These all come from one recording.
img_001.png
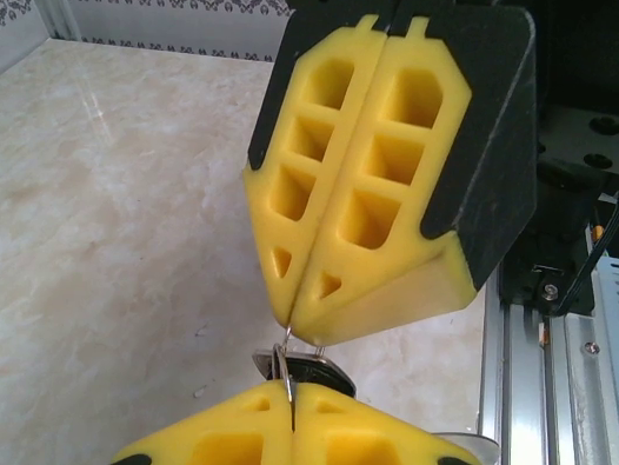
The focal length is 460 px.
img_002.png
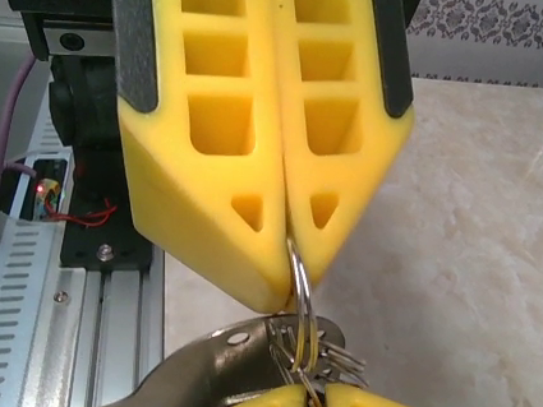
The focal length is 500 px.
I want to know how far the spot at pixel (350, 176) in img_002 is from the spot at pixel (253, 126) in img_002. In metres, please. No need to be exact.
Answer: 0.02 m
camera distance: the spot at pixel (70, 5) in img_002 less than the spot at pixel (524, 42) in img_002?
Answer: yes
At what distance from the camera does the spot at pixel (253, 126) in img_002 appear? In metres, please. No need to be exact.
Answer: 0.08 m
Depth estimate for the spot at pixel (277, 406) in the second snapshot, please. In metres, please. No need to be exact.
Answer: 0.08 m
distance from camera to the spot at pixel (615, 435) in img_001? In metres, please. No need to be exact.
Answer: 0.31 m
